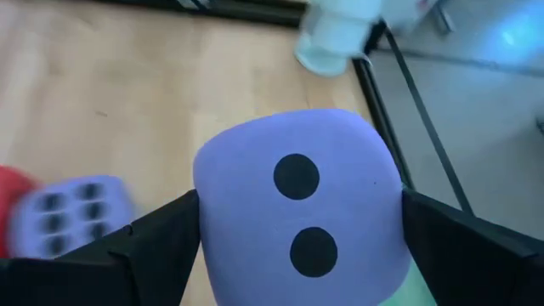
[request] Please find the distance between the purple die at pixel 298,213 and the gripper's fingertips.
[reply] 0.6 in.
